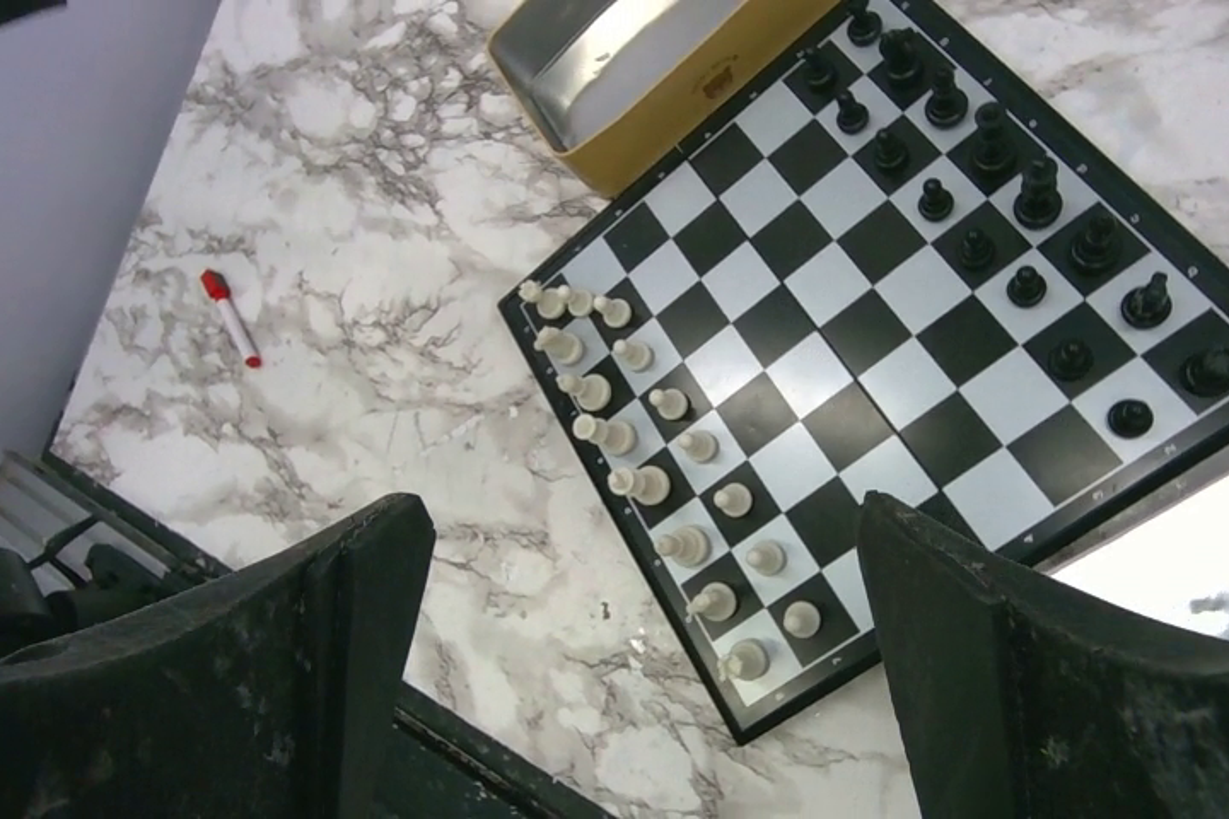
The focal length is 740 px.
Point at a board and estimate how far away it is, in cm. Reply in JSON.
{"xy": [850, 348], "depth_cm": 35.0}
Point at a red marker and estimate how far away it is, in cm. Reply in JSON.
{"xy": [212, 280], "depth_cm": 58.7}
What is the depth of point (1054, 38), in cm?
35.3
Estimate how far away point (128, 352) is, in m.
0.64
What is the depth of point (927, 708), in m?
0.11
